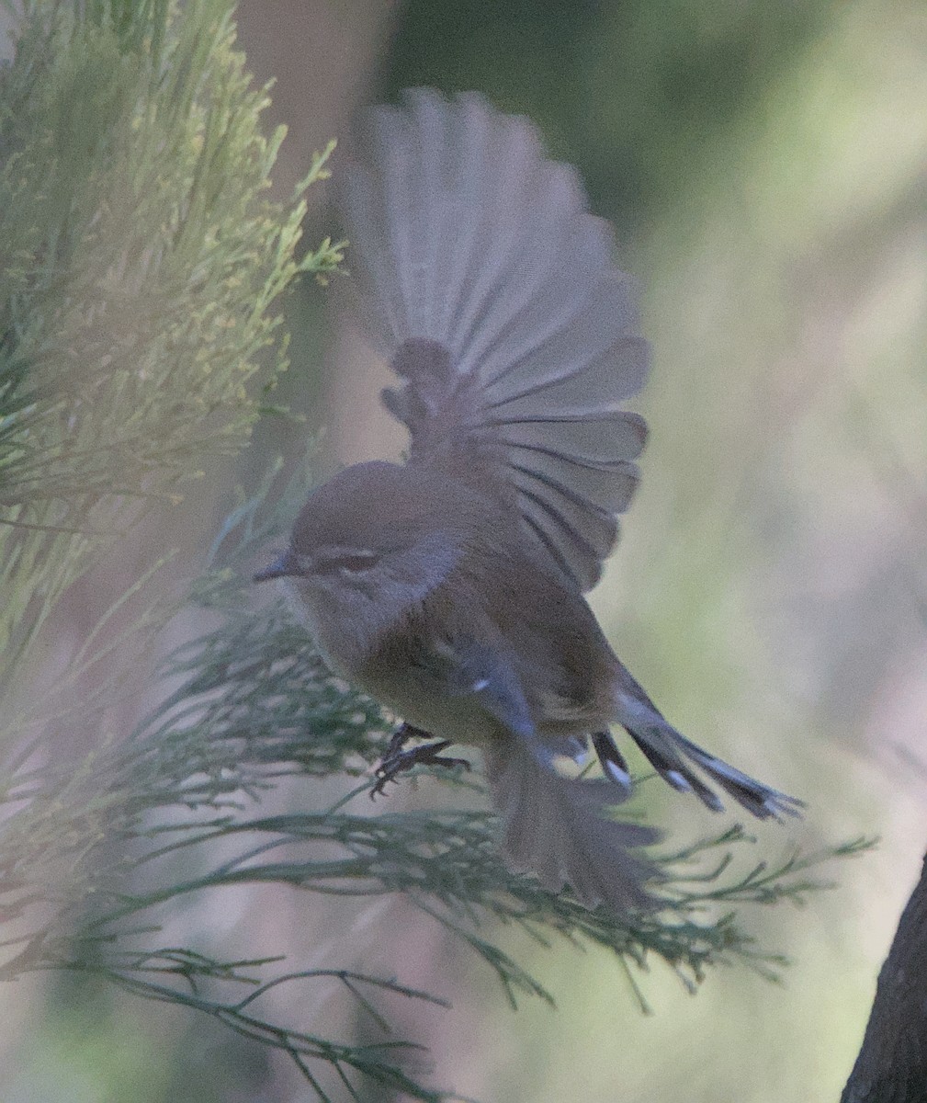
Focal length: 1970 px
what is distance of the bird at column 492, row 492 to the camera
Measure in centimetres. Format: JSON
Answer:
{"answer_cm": 31.4}
